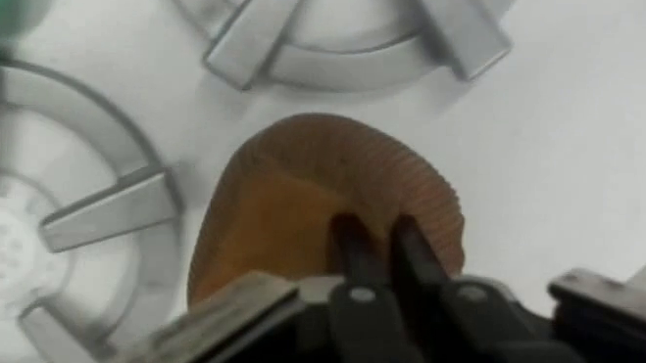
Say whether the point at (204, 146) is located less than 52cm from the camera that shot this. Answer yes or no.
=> yes
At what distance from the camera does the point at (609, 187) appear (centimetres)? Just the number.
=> 26.6
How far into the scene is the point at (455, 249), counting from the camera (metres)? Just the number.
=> 0.178
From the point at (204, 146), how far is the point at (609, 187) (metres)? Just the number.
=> 0.144
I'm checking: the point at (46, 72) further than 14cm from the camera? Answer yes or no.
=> yes
